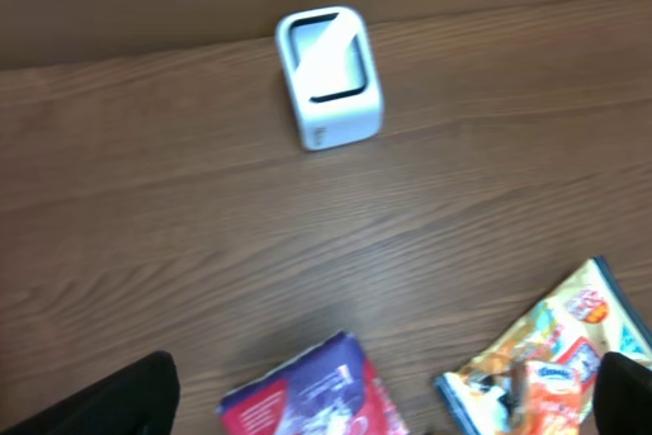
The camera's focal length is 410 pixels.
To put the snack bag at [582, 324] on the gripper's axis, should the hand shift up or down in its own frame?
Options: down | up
down
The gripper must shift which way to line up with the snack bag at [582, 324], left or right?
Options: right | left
right
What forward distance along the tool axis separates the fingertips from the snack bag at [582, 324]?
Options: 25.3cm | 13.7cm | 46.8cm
25.3cm
